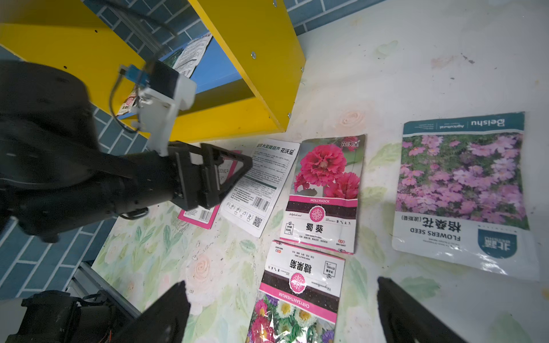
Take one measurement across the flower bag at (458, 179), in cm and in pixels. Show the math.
Real size ≈ 16.6 cm
Opposite edges: (453, 118), (466, 265)
Size in the image = √((466 − 453)² + (265 − 118)²) = 148 px
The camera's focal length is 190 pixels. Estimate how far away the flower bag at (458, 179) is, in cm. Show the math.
Distance = focal length × real size ÷ size in the image = 190 × 16.6 ÷ 148 = 21.3 cm
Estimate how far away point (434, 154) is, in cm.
24.1
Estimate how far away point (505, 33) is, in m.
0.266
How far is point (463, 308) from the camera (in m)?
0.180
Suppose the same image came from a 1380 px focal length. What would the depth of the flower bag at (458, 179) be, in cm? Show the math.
Distance = focal length × real size ÷ size in the image = 1380 × 16.6 ÷ 148 = 154.8 cm
